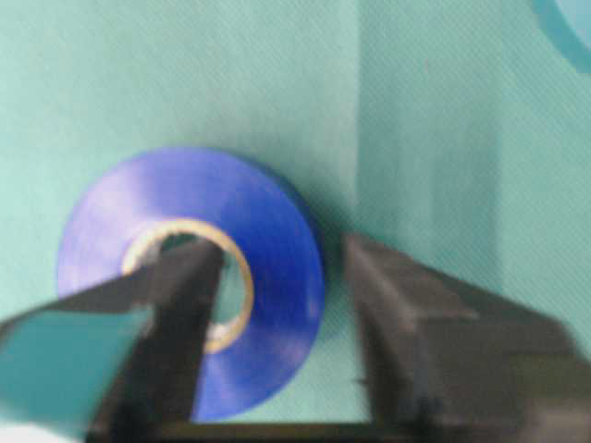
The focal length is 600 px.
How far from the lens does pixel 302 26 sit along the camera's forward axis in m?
0.165

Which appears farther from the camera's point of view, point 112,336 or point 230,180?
point 230,180

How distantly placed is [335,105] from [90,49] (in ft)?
0.239

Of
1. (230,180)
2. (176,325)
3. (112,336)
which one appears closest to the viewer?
(112,336)

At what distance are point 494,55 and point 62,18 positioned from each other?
0.398 ft

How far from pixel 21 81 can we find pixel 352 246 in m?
0.112

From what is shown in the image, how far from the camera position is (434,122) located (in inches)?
6.42

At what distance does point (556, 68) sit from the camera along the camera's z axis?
0.157 meters

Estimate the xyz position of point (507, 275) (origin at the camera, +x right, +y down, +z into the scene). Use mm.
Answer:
(58, 15, 165)

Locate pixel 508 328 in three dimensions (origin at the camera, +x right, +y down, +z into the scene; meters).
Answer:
(0.031, 0.016, 0.088)

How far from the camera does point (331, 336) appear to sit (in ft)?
0.570

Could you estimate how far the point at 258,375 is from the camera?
15.3 cm

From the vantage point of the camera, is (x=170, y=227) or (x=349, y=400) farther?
(x=349, y=400)

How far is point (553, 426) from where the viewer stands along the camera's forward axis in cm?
7.9

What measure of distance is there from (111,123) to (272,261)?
6.7 centimetres

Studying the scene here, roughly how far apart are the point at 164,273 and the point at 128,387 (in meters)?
0.033

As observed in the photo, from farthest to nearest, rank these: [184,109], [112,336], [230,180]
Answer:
[184,109] > [230,180] > [112,336]

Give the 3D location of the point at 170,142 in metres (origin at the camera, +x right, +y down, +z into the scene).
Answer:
(-0.036, -0.023, 0.173)

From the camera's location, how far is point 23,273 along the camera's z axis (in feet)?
0.606

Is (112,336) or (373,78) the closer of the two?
(112,336)

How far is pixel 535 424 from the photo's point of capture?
0.079 meters

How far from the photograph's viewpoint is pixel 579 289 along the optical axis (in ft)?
0.535
